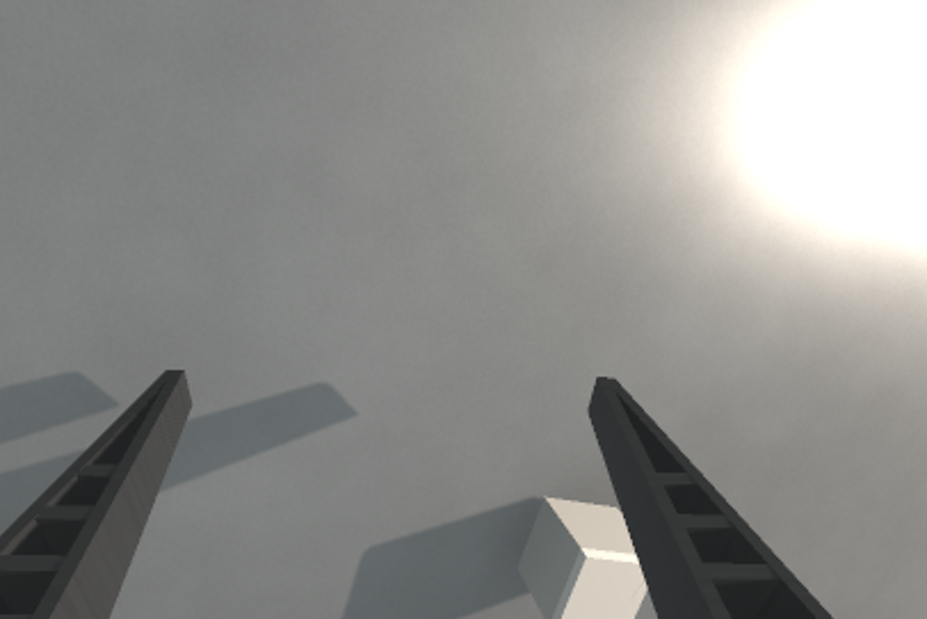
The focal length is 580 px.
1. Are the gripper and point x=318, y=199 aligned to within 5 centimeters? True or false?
True.
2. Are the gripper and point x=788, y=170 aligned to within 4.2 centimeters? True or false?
False.
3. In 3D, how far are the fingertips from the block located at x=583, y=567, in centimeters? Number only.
6.3
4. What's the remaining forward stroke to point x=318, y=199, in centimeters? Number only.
2.3
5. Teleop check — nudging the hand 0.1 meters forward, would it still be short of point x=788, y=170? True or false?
False.
